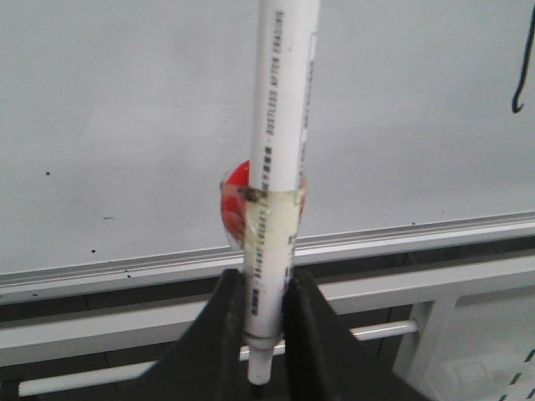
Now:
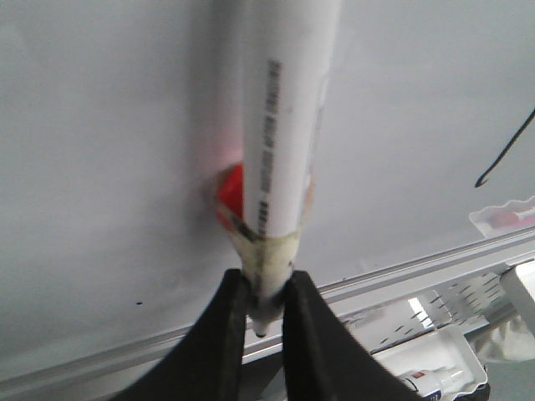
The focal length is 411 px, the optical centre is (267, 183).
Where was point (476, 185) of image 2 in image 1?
[513, 110]
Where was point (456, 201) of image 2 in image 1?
[501, 128]
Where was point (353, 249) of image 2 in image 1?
[410, 176]
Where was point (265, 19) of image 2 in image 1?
out of view
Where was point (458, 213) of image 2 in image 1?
[510, 148]
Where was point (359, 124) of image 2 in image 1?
[380, 17]
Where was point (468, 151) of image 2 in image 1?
[487, 60]
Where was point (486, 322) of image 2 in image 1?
out of view
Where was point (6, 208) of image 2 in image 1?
[164, 64]
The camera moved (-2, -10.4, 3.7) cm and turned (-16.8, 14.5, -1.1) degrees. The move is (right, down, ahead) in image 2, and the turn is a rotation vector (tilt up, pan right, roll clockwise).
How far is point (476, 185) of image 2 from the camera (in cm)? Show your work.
Match in image 1: (513, 110)
Lens distortion: small
With the camera's turn undone = (513, 110) rotated by (16.8, -14.5, 1.1) degrees = (405, -5)
Disparity in y = -5 − 185 = -190 px
Pixels from centre = -5 − 183 = -188 px
Depth = (focal length × move down − pixels from centre × move ahead) / disparity = (411 × (-10.4) − (-188) × 3.7) / (-190) = (-4274.4 − (-695.6)) / (-190) = -3578.8 / (-190) = 18.8 cm
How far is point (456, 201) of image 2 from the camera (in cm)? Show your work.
Match in image 1: (501, 128)
Lens distortion: small
With the camera's turn undone = (501, 128) rotated by (16.8, -14.5, 1.1) degrees = (393, 13)
Disparity in y = 13 − 201 = -188 px
Pixels from centre = 13 − 183 = -170 px
Depth = (focal length × move down − pixels from centre × move ahead) / disparity = (411 × (-10.4) − (-170) × 3.7) / (-188) = (-4274.4 − (-629)) / (-188) = -3645.4 / (-188) = 19.4 cm
